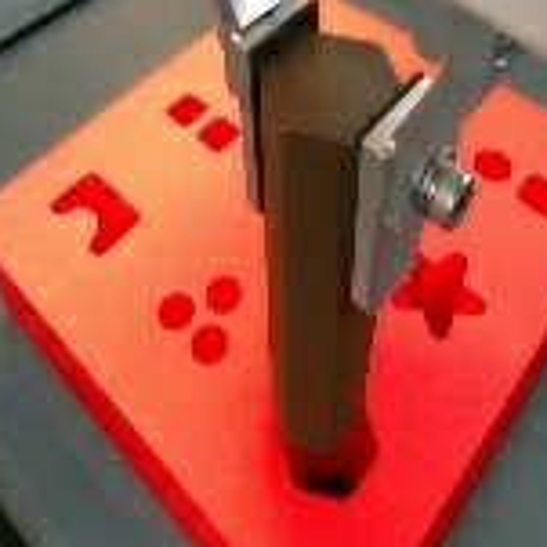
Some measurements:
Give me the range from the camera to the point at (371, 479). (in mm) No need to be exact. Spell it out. one hundred eighty-seven millimetres
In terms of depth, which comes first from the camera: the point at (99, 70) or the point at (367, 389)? the point at (367, 389)
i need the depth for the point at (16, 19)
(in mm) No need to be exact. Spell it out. four hundred forty-five millimetres
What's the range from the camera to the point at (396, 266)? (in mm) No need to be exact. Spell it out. one hundred thirty-four millimetres
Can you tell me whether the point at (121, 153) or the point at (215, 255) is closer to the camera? the point at (215, 255)
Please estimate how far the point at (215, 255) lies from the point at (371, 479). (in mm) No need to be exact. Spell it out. one hundred two millimetres
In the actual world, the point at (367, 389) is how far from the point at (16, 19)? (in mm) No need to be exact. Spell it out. three hundred seventy-three millimetres
